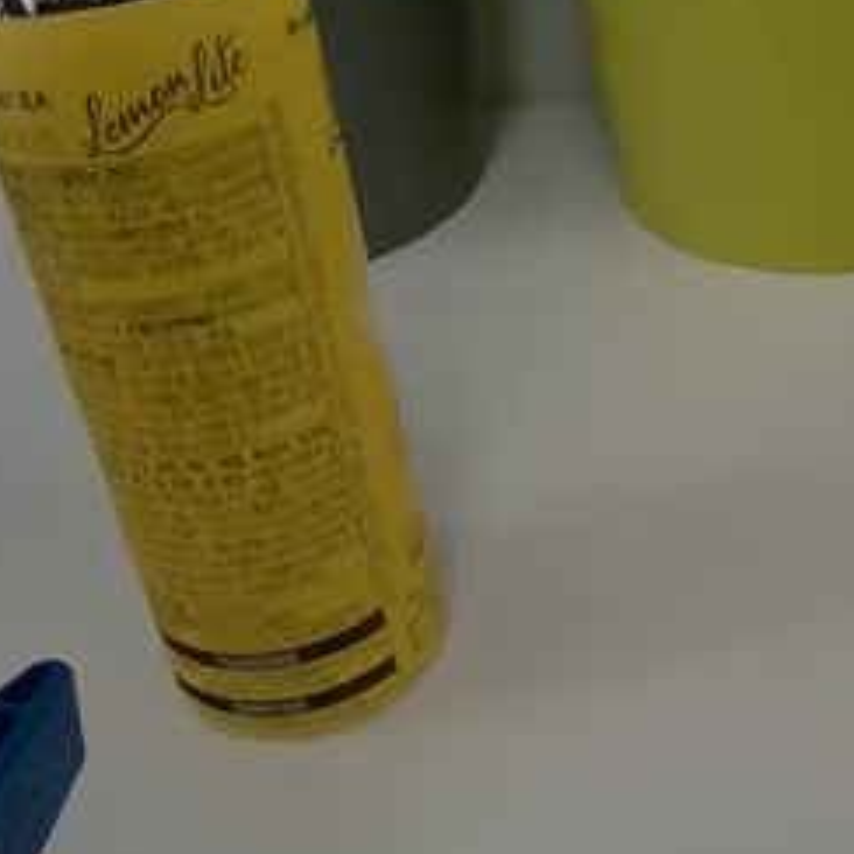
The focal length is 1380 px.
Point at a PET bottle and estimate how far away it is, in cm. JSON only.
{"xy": [194, 281], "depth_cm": 24.3}
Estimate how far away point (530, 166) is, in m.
0.562
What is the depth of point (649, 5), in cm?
43.2
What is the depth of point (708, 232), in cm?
46.7
